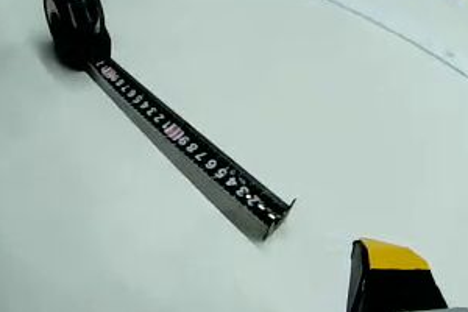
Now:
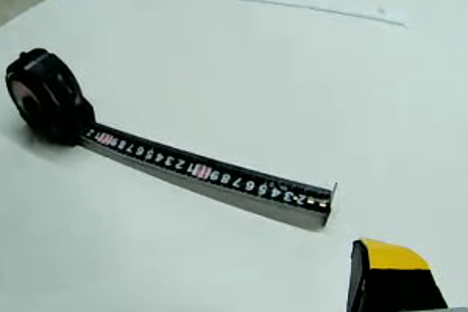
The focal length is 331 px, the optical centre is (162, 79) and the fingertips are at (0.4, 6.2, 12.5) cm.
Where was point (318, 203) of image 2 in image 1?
[267, 212]
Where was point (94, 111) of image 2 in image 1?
[111, 45]
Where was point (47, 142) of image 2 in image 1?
[59, 59]
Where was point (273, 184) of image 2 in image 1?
[234, 173]
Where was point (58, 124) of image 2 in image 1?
[71, 44]
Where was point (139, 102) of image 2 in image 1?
[161, 54]
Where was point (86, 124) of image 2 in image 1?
[100, 54]
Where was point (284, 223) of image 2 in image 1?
[228, 219]
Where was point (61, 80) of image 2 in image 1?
[84, 5]
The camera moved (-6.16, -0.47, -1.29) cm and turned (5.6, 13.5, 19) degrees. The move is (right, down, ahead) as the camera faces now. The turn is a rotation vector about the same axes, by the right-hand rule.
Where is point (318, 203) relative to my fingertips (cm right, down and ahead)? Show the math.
In image 1: (267, 212)
Lens distortion: too large to triangulate
Depth by eye: about 20.1 cm
Right of the camera: about 10.8 cm
Down from the camera: about 8.6 cm
From the fingertips = (right, down, depth) - fingertips = (10.8, 8.6, 20.1) - (0.4, 6.2, 12.5) = (10.4, 2.4, 7.6) cm
Would closing now pinch that exact spot? no
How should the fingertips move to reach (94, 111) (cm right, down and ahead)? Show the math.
In image 1: (111, 45)
Lens distortion: small
With the camera's turn undone = (111, 45) rotated by (-5.6, -13.5, -19) degrees = (25, 109)
Parallax in x = 25 - 94 = -69 px
Pixels from centre = 25 - 162 = -137 px
Depth = (focal length * move right - pixels from centre * move ahead) / parallax = (331 * (-6.16) - (-137) * (-1.29)) / (-69) = (-2038.96 - 176.73) / (-69) = -2215.69 / (-69) = 32.1 cm
Right of the camera: about -6.8 cm
Down from the camera: about 3.2 cm
From the fingertips = (right, down, depth) - fingertips = (-6.8, 3.2, 32.1) - (0.4, 6.2, 12.5) = (-7.2, -3.0, 19.6) cm
Would closing now pinch that exact spot? no
